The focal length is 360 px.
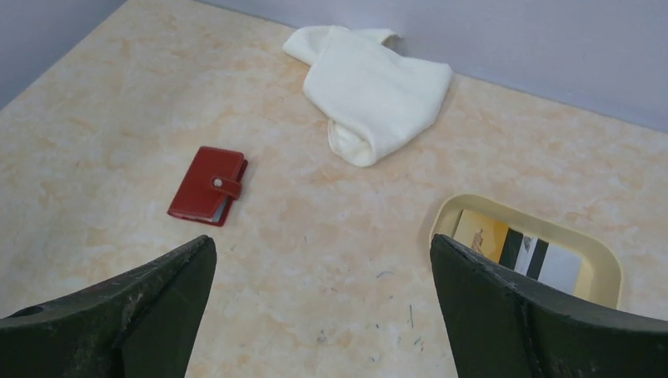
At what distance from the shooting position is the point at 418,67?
1.769ft

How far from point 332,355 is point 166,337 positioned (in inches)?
12.27

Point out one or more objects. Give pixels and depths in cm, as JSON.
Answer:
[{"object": "crumpled white cloth", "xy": [370, 90], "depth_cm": 52.3}, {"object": "beige tray", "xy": [444, 217], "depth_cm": 44.1}, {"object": "credit cards", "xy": [516, 250], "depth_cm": 40.8}]

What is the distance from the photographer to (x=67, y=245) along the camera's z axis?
46.6 cm

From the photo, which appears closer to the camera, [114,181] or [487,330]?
[487,330]

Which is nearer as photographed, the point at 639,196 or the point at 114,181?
the point at 639,196

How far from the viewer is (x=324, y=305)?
0.405 metres

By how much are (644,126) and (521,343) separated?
58.2cm

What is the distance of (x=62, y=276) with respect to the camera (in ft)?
1.461

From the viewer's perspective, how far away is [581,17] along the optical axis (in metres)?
0.425

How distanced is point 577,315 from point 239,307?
0.390 metres

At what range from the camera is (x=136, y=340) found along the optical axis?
0.086m

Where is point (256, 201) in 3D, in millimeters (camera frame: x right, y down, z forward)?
(-103, 17, 476)

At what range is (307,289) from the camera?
0.416 meters

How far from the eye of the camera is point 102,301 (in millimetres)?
78

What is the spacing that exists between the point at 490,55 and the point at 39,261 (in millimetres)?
675

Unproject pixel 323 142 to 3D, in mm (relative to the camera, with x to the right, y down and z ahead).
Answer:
(-15, -66, 515)

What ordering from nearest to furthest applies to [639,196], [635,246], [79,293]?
[79,293], [635,246], [639,196]
